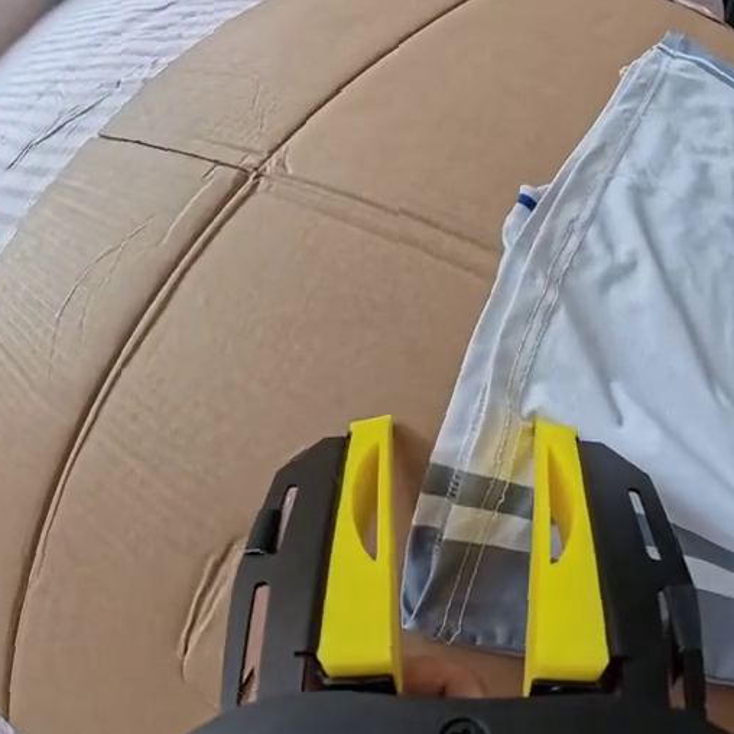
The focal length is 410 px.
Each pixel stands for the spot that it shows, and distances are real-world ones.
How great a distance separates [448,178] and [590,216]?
4.59 inches

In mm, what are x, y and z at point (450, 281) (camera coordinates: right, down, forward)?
(56, -61, 278)

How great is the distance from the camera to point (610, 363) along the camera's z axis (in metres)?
0.232

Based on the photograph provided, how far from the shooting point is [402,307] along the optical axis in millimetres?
276

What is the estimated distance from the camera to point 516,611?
0.195 meters

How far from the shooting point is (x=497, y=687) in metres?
0.180

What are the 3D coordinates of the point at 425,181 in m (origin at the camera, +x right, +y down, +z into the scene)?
(0.042, -0.152, 0.315)

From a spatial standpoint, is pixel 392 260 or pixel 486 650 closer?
pixel 486 650

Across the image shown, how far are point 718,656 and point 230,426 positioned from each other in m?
0.368

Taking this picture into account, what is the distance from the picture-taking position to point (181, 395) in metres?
0.280

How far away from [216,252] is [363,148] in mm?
153

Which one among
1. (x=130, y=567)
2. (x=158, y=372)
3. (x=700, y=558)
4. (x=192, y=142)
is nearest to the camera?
(x=700, y=558)

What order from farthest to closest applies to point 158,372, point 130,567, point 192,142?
point 192,142
point 158,372
point 130,567

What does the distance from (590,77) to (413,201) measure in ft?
0.968

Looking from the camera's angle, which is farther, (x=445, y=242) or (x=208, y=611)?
(x=445, y=242)

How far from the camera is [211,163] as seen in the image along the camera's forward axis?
1.181 feet

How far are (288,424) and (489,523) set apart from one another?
140 millimetres

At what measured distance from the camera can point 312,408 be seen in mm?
261

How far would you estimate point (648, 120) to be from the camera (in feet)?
0.990

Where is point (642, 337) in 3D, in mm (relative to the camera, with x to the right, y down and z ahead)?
(182, -25, 231)

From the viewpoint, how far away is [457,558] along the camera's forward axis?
0.213m

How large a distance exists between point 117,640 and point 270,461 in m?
0.187

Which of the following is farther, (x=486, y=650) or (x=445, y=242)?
(x=445, y=242)
